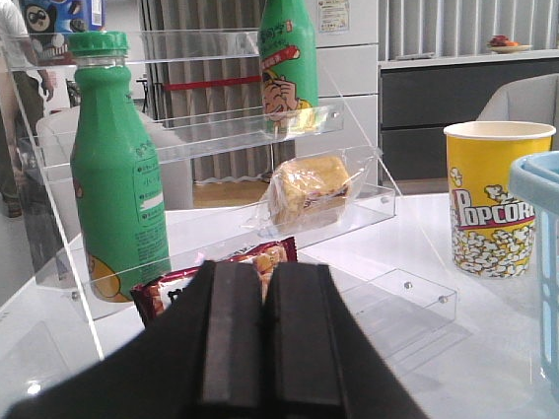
**Question:** Estimate the camera's range to the bread @ [313, 190].
**Answer:** The bread @ [313, 190] sits about 45.9 centimetres away.

**Question:** Compared with the popcorn cup @ [495, 198], is the maroon-edged cracker packet @ [162, 292] closer to the camera?
**Answer:** yep

**Question:** Work out how far the surface at [267, 86] is from the camera's viewpoint.
**Answer:** Somewhere near 53.8 centimetres.

**Question:** Quick check: how far is the surface at [359, 20] from the popcorn cup @ [495, 198]?
**Answer:** It comes to 292.5 centimetres.

**Question:** I'd like the distance from the camera to the surface at [395, 220].
**Answer:** Somewhere near 81.4 centimetres.

**Question:** What is the distance between the bread @ [313, 190] and the maroon-edged cracker packet @ [162, 292], measured point to point?
**Answer:** Somewhere around 17.8 centimetres.

**Question:** Is the surface at [544, 379] at a shallower depth than the surface at [465, 207]?
**Answer:** yep

**Question:** Camera-wise, the surface at [297, 86] or the surface at [359, 20], which is closer?
**Answer:** The surface at [297, 86] is nearer.

